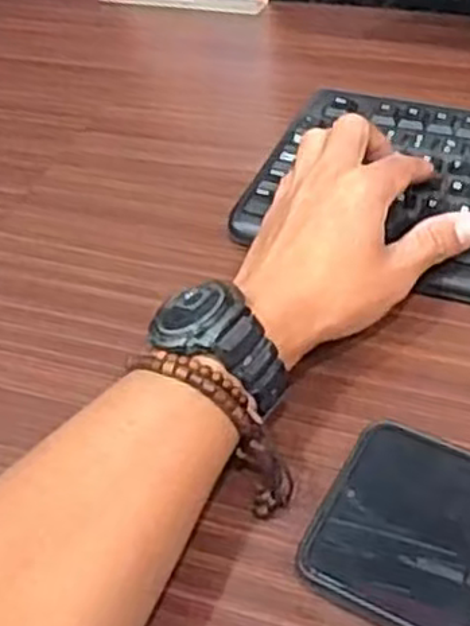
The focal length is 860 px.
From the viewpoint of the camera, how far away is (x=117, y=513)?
13.02 inches

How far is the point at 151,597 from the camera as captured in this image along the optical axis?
34.5 cm

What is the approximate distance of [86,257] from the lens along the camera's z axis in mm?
530

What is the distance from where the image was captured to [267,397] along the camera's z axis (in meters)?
0.385

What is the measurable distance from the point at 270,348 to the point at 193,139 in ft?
0.879

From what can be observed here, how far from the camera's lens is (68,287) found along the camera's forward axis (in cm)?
51.5

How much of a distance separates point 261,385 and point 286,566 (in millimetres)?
73

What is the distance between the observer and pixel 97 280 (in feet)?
1.704

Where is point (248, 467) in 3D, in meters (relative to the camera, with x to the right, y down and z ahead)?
(0.007, 0.068, 0.398)

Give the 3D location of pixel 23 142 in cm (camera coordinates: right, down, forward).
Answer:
(-14.7, -12.0, 60.3)

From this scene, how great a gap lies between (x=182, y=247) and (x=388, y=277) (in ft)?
0.534

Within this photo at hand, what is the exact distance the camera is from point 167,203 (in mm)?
561

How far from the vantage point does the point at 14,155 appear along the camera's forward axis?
59.1 cm

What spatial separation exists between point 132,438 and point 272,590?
0.084 metres

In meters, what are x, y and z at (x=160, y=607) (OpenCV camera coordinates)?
(-0.028, 0.115, 0.363)

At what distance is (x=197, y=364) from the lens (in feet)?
1.202
